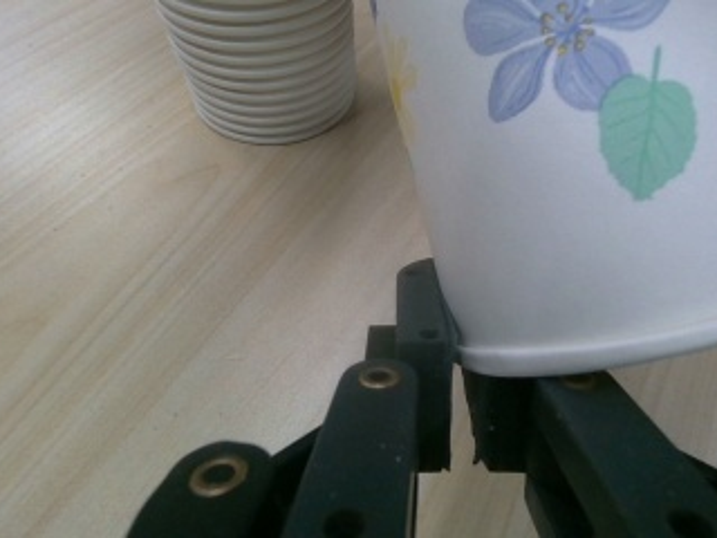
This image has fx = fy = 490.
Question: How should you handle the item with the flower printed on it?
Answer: Grip it gently so that its thin wall doesn't get crushed or dented.

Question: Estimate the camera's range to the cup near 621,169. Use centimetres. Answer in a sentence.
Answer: From where the picture was taken, the cup near 621,169 is about 6.2 cm away.

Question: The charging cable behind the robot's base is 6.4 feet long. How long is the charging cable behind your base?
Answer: The charging cable is 6.4 feet long.

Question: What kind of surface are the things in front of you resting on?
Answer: They are on a light surface with a wood grain pattern.

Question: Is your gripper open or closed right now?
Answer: Nearly closed, slightly open

